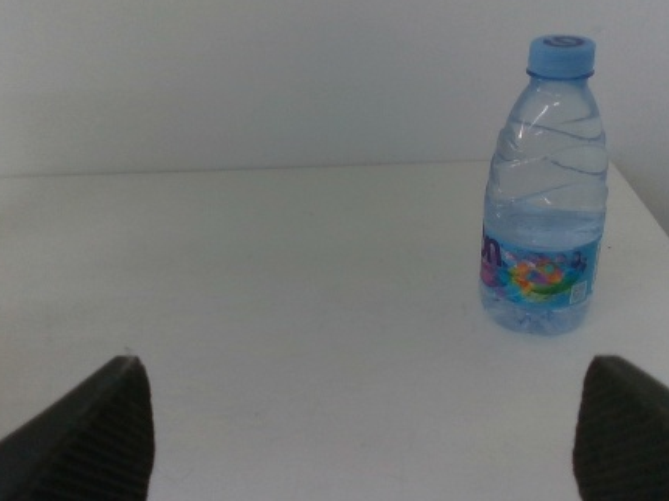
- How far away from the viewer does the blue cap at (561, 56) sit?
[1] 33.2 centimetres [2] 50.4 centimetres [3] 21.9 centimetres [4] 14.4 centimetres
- 1
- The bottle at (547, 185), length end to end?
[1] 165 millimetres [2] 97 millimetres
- 1
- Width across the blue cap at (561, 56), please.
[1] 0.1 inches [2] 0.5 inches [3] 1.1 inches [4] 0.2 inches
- 3
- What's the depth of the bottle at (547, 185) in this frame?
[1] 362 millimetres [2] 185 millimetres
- 1
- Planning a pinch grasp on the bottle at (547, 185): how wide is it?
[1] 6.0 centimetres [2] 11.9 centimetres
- 1
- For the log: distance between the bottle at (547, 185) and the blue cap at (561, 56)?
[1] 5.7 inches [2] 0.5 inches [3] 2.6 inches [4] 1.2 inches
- 3
